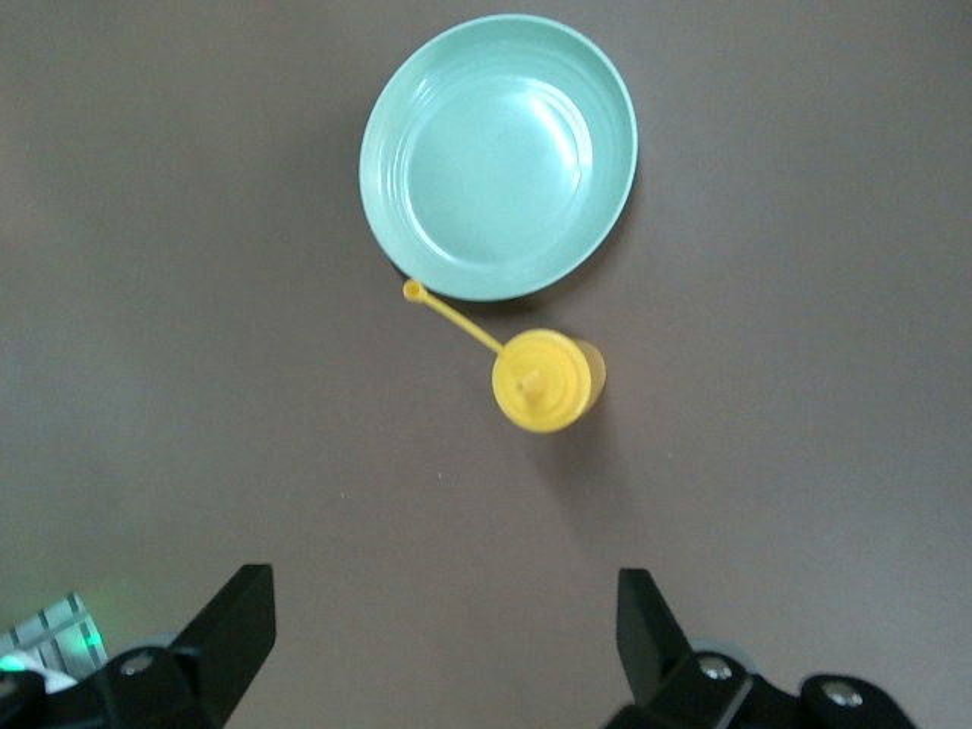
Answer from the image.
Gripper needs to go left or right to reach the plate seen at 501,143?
Hmm, right.
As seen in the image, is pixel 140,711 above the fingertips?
No.
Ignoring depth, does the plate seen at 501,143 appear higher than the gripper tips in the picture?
Yes.
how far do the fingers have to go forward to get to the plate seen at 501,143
0.283 m from the fingertips.
